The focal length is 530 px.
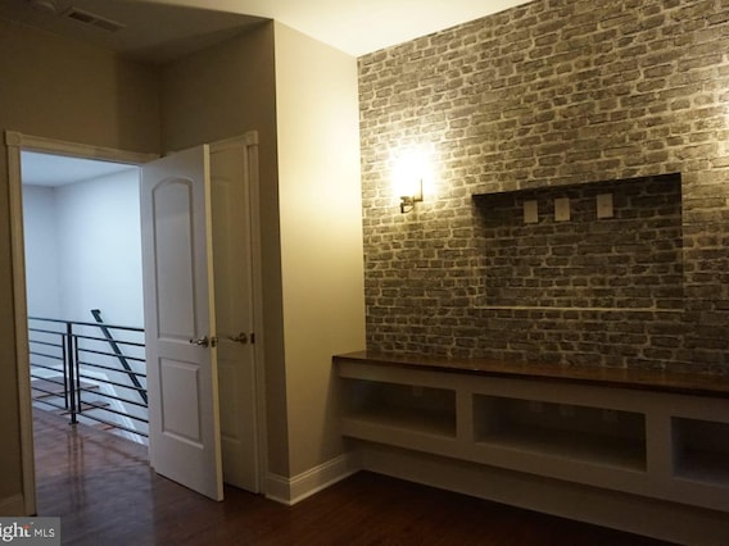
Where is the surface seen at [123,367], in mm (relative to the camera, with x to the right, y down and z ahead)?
(-2945, 1157, 6597)

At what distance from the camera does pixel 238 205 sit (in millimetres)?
3592

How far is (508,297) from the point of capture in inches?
141

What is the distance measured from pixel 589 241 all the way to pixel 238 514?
2.73 m

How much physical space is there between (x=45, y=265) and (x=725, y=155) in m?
8.39

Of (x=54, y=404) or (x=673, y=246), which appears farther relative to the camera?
(x=54, y=404)

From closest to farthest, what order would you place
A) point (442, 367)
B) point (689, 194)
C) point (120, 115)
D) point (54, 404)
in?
point (689, 194), point (442, 367), point (120, 115), point (54, 404)

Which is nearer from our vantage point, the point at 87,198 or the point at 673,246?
the point at 673,246

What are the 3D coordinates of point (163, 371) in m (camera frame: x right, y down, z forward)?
(-1.42, 0.70, 3.80)

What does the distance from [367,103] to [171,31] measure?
1.41 m

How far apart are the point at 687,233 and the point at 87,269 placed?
23.6ft

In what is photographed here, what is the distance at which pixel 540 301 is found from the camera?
3.43 metres

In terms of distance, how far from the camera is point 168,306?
146 inches

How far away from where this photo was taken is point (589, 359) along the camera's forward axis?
309cm

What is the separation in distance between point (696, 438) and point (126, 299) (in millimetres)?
6184

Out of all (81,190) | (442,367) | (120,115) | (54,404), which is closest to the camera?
(442,367)

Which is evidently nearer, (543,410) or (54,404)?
(543,410)

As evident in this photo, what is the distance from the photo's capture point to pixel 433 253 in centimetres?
372

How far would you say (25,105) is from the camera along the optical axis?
3.36 metres

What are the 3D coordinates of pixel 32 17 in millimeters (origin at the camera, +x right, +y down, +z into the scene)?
(-2003, -1548, 3274)

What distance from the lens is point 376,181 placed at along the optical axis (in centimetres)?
397

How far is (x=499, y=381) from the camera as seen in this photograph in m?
3.06

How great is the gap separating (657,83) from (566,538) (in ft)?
8.23
